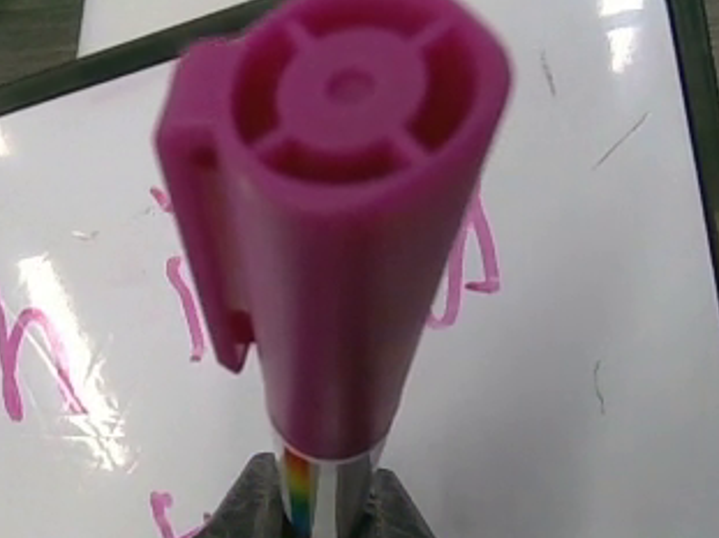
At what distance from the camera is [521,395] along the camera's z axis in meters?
0.17

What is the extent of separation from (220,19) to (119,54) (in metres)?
0.02

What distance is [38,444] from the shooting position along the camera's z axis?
19.2cm

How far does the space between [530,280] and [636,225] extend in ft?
0.07

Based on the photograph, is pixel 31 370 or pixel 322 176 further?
pixel 31 370

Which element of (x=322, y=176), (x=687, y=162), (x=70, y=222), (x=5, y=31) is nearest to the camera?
(x=322, y=176)

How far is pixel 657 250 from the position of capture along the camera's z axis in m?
0.16

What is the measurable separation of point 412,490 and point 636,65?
0.289ft

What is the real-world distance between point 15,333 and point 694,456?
138mm

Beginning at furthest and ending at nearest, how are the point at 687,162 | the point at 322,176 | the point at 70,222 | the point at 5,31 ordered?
1. the point at 5,31
2. the point at 70,222
3. the point at 687,162
4. the point at 322,176

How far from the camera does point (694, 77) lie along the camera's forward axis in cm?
15.7

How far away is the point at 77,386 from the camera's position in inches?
7.37

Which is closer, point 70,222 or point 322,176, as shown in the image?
point 322,176

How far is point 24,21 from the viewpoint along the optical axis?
1.340 feet

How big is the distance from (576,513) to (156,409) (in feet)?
0.29

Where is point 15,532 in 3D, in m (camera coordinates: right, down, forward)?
(-0.078, 0.059, 0.197)

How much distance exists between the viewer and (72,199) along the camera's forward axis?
0.589 ft

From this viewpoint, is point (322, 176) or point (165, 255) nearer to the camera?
point (322, 176)

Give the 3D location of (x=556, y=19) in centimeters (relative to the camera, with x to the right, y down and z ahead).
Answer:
(3.3, -4.2, 15.9)

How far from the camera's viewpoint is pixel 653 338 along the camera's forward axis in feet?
0.54

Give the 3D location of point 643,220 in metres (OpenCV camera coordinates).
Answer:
(0.050, -0.008, 0.162)

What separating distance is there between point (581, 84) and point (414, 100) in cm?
12.3

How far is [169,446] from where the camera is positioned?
0.609 feet
